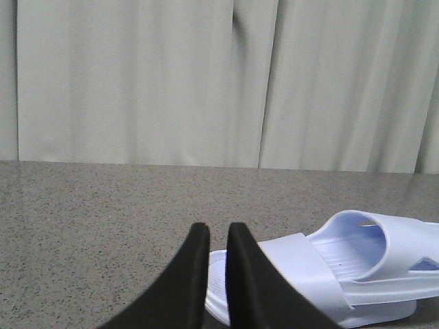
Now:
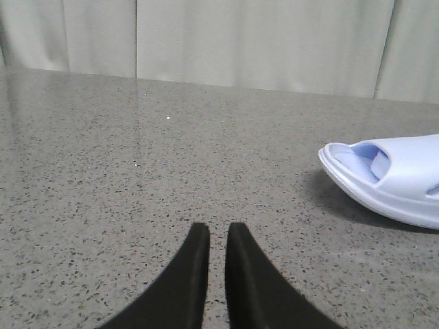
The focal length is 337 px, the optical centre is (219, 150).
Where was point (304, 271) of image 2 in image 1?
out of view
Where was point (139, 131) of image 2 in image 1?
[12, 243]
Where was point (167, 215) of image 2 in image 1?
out of view
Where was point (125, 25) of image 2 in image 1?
[3, 108]
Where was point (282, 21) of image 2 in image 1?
[172, 103]
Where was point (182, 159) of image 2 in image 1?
[58, 280]
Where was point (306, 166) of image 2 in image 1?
hidden
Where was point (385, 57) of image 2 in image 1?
[264, 133]
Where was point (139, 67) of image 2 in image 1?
[21, 149]
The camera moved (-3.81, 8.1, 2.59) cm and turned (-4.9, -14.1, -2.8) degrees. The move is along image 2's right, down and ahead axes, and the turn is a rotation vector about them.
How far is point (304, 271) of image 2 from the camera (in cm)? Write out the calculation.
Same point in image 1: out of view, so can't triangulate
Estimated depth ≈ 21.7 cm
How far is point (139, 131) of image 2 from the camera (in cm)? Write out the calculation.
Same point in image 1: (12, 243)
Lens distortion: small
Corrected for the turn = (12, 243) rotated by (4.9, 14.1, 2.8) degrees = (112, 197)
Shift in y = 197 - 131 = 66 px
Pixels from centre = 197 - 150 = 47 px
Depth = (focal length * move down - pixels from centre * move ahead) / shift = (337 * 8.1 - 47 * 2.59) / 66 = (2729.7 - 121.73) / 66 = 2607.97 / 66 = 39.5 cm
